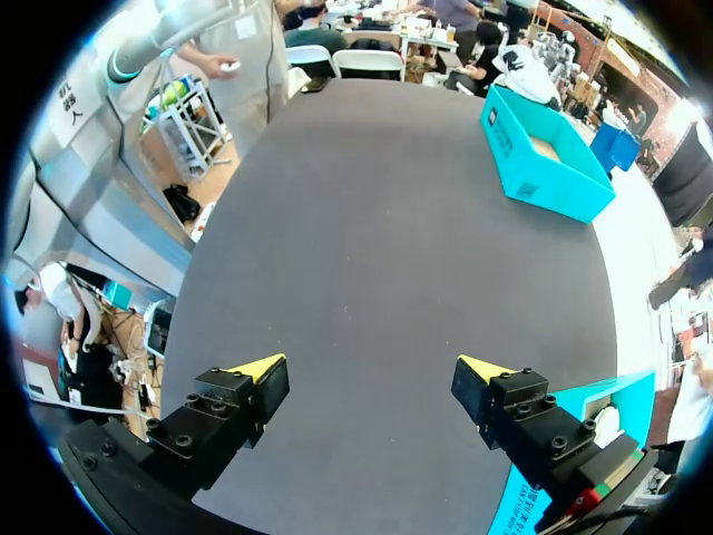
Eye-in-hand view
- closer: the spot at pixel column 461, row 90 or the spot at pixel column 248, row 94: spot at pixel column 248, row 94
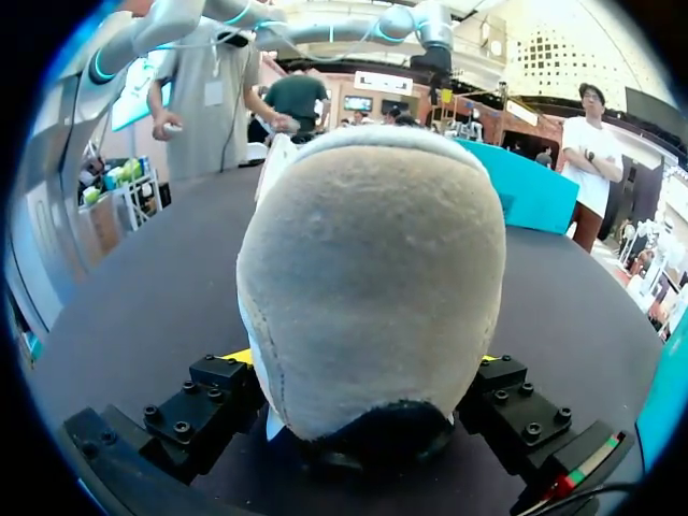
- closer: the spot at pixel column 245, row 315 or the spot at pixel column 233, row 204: spot at pixel column 245, row 315
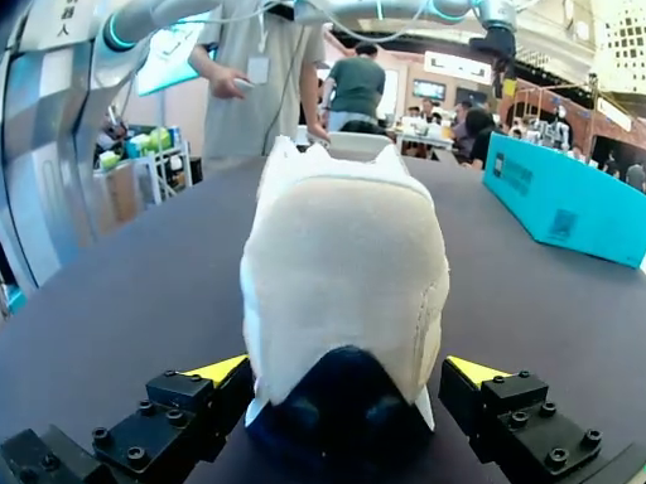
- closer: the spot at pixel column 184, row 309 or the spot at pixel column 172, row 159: spot at pixel column 184, row 309
